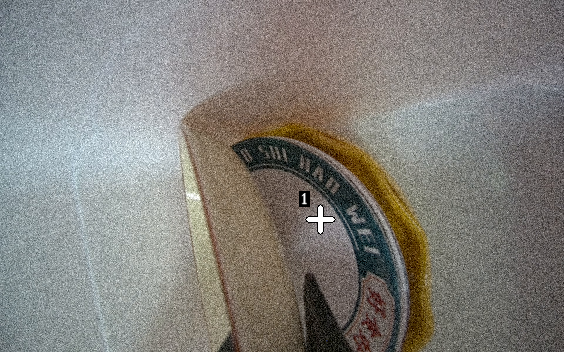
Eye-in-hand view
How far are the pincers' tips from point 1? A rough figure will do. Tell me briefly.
2 inches, roughly.
